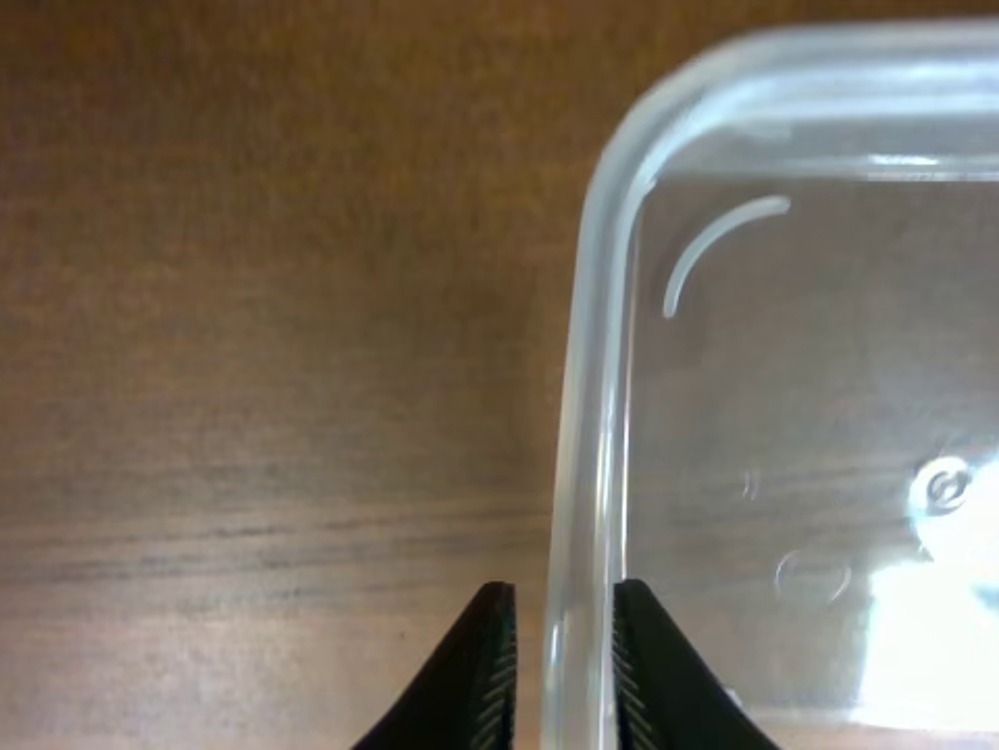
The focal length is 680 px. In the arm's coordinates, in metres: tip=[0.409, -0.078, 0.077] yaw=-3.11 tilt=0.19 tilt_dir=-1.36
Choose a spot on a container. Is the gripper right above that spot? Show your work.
Container: pixel (898, 428)
Going straight down, the gripper lands at: (578, 425)
Error right in the picture ≈ 0.084 m
Error up in the picture ≈ -0.002 m
Picture right, in the arm's axes = (cos(yaw), sin(yaw)) = (cos(-3.11), sin(-3.11)) = (-1.000, -0.032)
Picture up, in the arm's axes = (-sin(yaw), cos(yaw)) = (0.032, -1.000)
Move = error right × picture right + error up × picture up = 0.084 × (-1.000, -0.032) + (-0.002) × (0.032, -1.000) = (-0.084, -0.001) m
Goal = tip + move = (0.409, -0.078) + (-0.084, -0.001) = (0.325, -0.079) m
Length of the move = √((-0.084)² + (-0.001)²) = 0.084 m
Lined up (within 0.02 m)? 0.084 ≥ 0.02, so no
